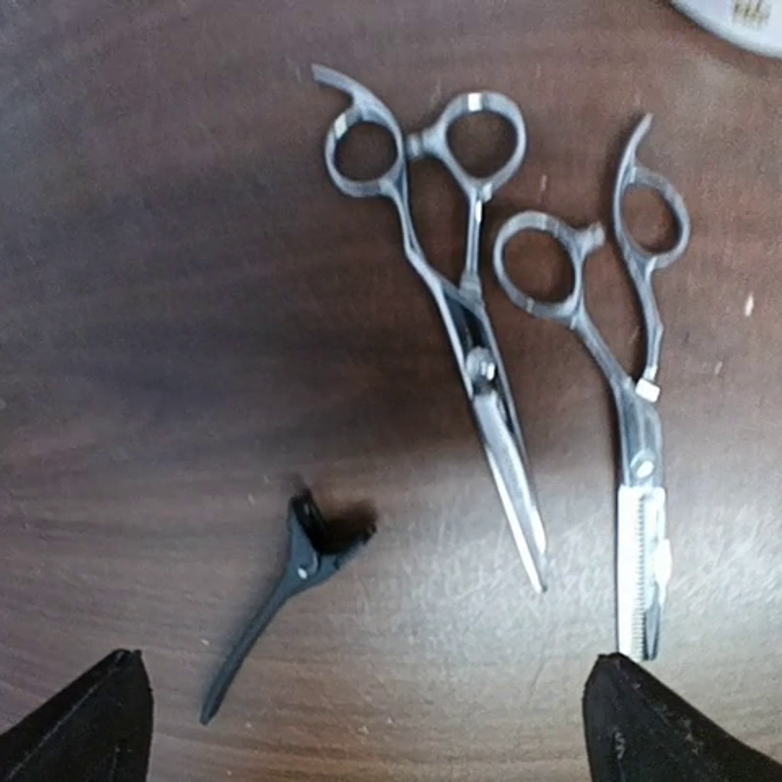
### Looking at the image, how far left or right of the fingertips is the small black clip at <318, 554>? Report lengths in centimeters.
Best guess: 1.5 cm to the left.

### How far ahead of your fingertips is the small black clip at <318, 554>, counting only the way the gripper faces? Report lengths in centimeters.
Looks like 6.4 cm.

